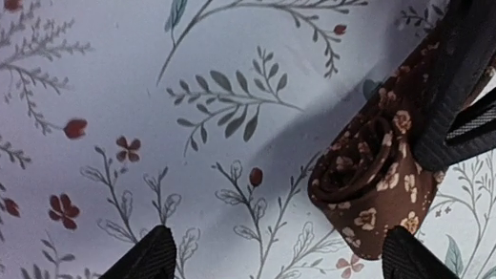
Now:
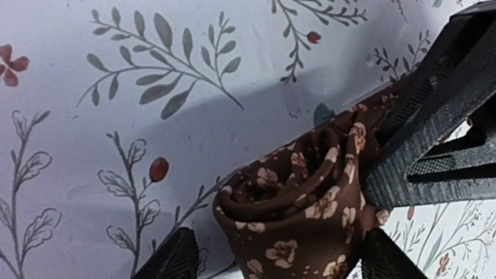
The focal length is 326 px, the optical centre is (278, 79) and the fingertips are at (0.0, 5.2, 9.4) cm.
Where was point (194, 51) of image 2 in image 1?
[249, 84]
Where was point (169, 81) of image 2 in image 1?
[240, 114]
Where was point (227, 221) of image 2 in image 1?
[321, 204]
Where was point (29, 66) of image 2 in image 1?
[141, 144]
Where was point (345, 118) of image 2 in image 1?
[391, 89]
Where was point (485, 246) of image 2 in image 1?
out of view
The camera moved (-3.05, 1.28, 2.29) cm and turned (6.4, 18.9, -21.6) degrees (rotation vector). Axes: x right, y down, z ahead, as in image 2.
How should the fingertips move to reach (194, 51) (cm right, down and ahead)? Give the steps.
In image 1: (249, 84)
Lens distortion: small
With the camera's turn undone = (249, 84) rotated by (-6.4, -18.9, 21.6) degrees = (128, 88)
Parallax in x = 128 - 194 = -66 px
Pixels from centre = 128 - 278 = -150 px
Depth = (focal length · move right - pixels from centre · move ahead) / parallax = (326 · (-3.05) - (-150) · 2.29) / (-66) = (-994.3 - (-343.5)) / (-66) = -650.8 / (-66) = 9.9 cm
Right of the camera = (x - centre x) · depth / focal length = (194 - 278) · 9.9 / 326 = -2.6 cm
Down from the camera = (y - centre y) · depth / focal length = (51 - 79) · 9.9 / 326 = -0.9 cm
From the fingertips = (right, down, depth) - fingertips = (-2.6, -0.9, 9.9) - (0.0, 5.2, 9.4) = (-2.6, -6.1, 0.5) cm
Between the fingers? no
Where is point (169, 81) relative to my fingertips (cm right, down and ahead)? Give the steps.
In image 1: (240, 114)
Lens distortion: small
With the camera's turn undone = (240, 114) rotated by (-6.4, -18.9, 21.6) degrees = (104, 116)
Parallax in x = 104 - 169 = -65 px
Pixels from centre = 104 - 278 = -174 px
Depth = (focal length · move right - pixels from centre · move ahead) / parallax = (326 · (-3.05) - (-174) · 2.29) / (-65) = (-994.3 - (-398.46)) / (-65) = -595.84 / (-65) = 9.2 cm
Right of the camera = (x - centre x) · depth / focal length = (169 - 278) · 9.2 / 326 = -3.1 cm
Down from the camera = (y - centre y) · depth / focal length = (81 - 79) · 9.2 / 326 = 0.1 cm
From the fingertips = (right, down, depth) - fingertips = (-3.1, 0.1, 9.2) - (0.0, 5.2, 9.4) = (-3.1, -5.1, -0.2) cm
Between the fingers? no
